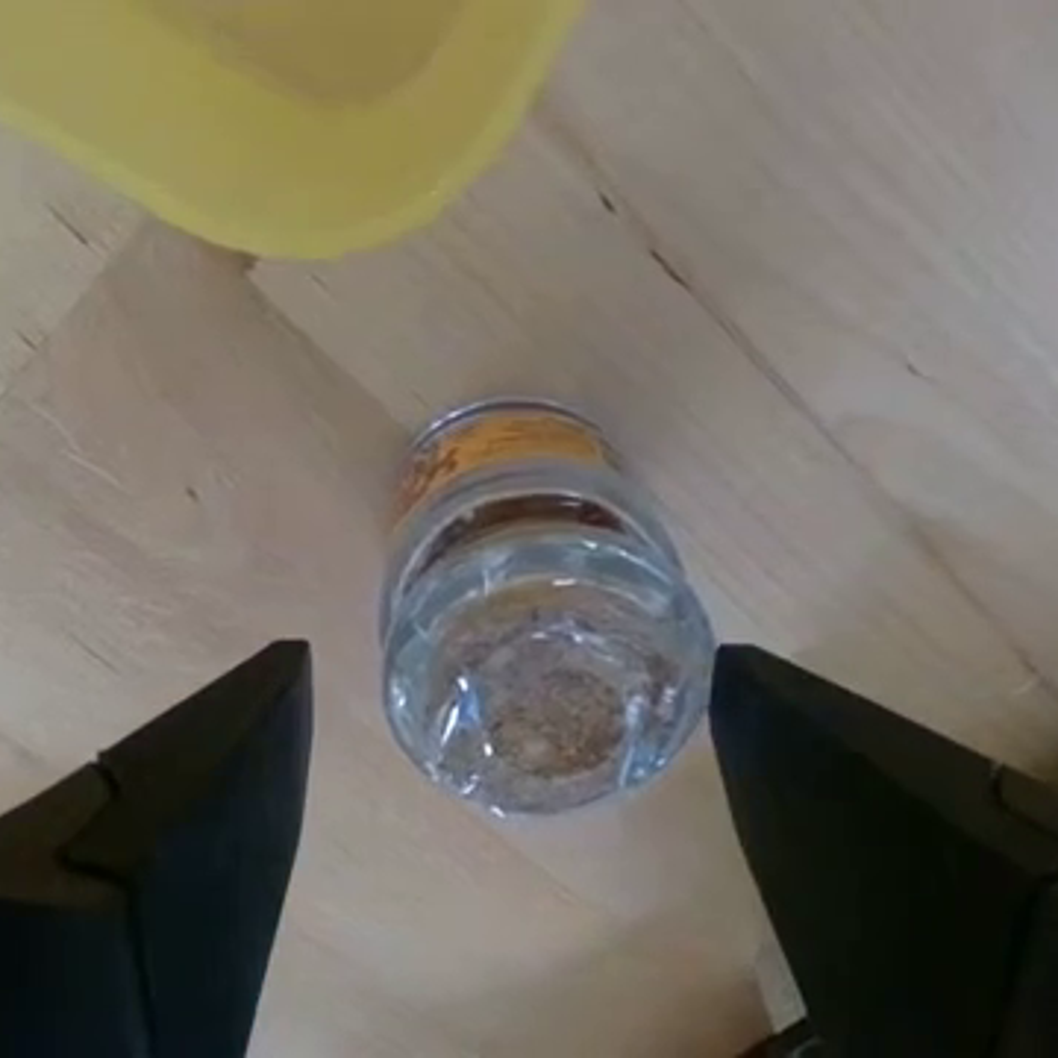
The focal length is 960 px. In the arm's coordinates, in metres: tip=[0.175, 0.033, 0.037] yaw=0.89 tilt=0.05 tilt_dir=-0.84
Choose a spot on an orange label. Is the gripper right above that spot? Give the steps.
Orange label: at (506, 442)
Going straight down, the gripper lands at: (527, 686)
Gap right in the picture ≈ 0.000 m
Gap up in the picture ≈ 0.016 m
Picture right, in the arm's axes = (cos(yaw), sin(yaw)) = (cos(0.89), sin(0.89)) = (0.629, 0.777)
Picture up, in the arm's axes = (-sin(yaw), cos(yaw)) = (-0.777, 0.629)
Move = gap right × picture right + gap up × picture up = 0.000 × (0.629, 0.777) + 0.016 × (-0.777, 0.629) = (-0.012, 0.010) m
New position = tip + move = (0.175, 0.033) + (-0.012, 0.010) = (0.163, 0.043) m
Distance to move = √((-0.012)² + 0.010²) = 0.016 m
Lined up (within 0.02 m)? 0.016 < 0.02, so yes
